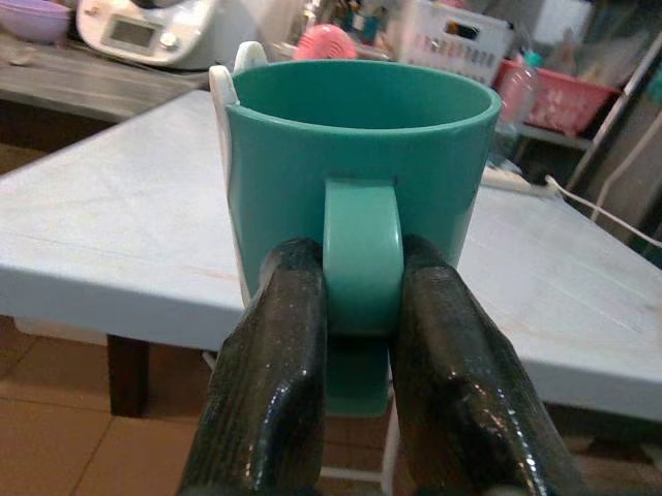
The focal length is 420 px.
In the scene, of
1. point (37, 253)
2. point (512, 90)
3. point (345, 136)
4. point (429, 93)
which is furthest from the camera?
point (512, 90)

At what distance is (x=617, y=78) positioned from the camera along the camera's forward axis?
2.972ft

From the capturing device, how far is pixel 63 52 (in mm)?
895

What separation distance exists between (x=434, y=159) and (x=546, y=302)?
340 mm

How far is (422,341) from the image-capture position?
0.062 meters

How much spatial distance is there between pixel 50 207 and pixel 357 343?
0.328 meters

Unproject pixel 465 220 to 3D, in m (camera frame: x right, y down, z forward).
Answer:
(0.038, -0.007, 0.120)

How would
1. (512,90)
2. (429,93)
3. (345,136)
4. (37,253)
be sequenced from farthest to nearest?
(512,90)
(37,253)
(429,93)
(345,136)

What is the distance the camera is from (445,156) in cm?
9.0

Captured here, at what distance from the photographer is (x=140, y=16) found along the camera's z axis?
0.920 m

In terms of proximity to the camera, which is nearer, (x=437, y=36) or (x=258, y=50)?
(x=258, y=50)

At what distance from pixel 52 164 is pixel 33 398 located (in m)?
0.780

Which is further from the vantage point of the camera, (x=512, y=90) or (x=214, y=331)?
(x=512, y=90)

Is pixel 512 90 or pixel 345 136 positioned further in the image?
pixel 512 90

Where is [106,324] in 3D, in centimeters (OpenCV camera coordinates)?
(-14.4, 5.2, 26.7)

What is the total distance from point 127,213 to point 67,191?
0.195ft

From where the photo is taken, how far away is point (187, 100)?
0.757m

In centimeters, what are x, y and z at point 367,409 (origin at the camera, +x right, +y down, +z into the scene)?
(0.8, 3.6, 9.1)

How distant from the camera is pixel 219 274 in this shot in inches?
11.44

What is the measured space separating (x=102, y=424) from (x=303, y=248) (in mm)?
1030

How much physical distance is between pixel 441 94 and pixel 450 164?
0.210 feet

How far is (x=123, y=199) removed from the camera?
0.358m

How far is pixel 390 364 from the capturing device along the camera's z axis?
83mm
